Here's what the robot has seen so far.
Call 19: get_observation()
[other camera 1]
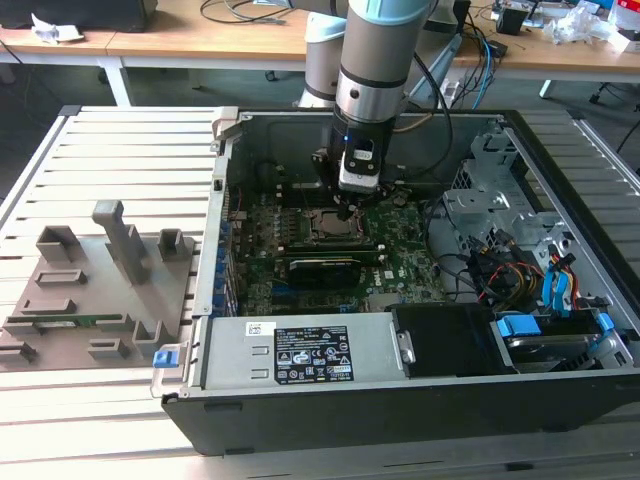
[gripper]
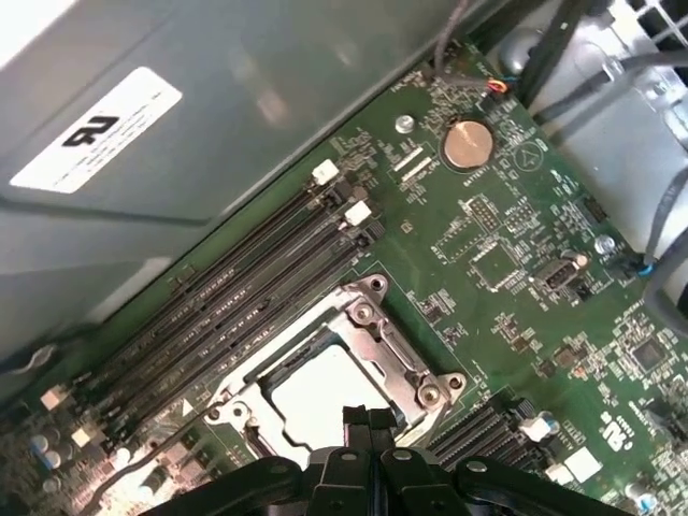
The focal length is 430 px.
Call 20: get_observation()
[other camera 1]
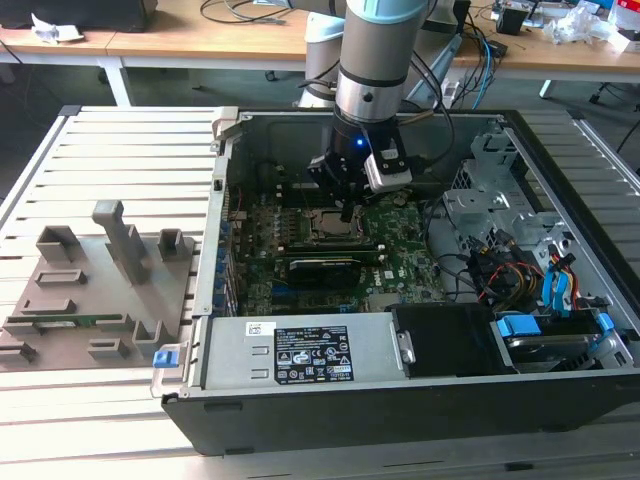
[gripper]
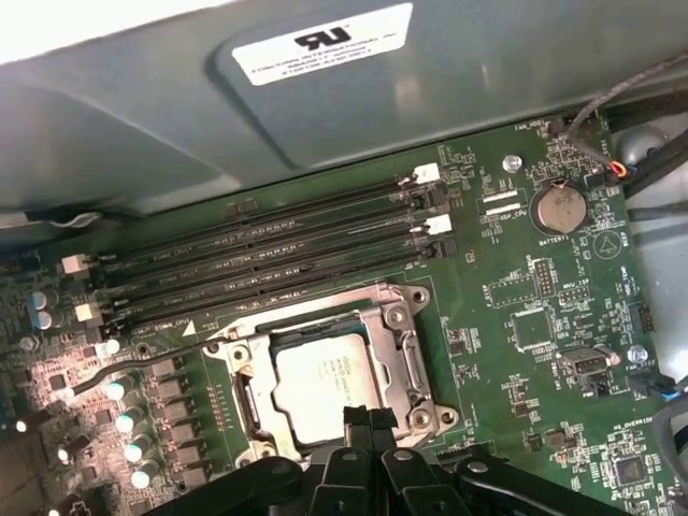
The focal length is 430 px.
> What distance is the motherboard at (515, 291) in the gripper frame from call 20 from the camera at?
The depth is 18.9cm.
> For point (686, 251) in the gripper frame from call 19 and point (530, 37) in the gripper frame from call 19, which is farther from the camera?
Point (530, 37) in the gripper frame from call 19 is deeper.
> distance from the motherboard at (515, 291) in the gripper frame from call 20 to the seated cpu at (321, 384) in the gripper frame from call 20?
Just about 9.5cm.
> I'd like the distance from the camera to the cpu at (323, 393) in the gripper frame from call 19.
Roughly 18.6cm.
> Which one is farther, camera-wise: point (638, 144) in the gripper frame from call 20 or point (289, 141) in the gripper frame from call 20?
Point (638, 144) in the gripper frame from call 20 sits farther back.
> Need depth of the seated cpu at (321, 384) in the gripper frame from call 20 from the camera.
Close to 18.5cm.
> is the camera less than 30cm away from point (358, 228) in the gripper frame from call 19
yep
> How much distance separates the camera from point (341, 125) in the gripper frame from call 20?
It's about 13.0cm away.
